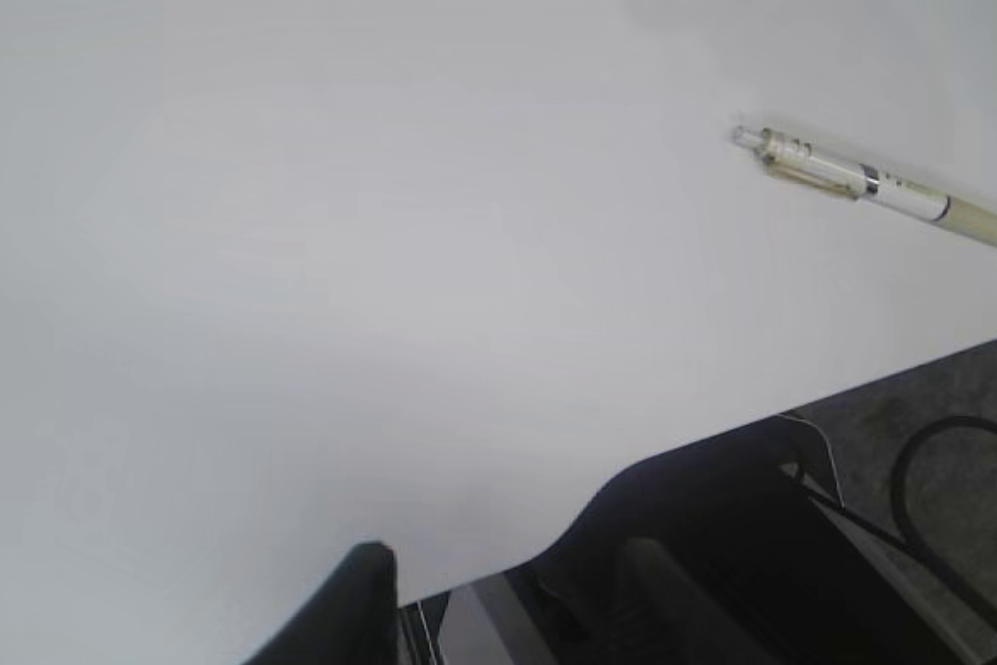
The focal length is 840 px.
fingertips → the lone pen near [883, 186]: 11.6 inches.
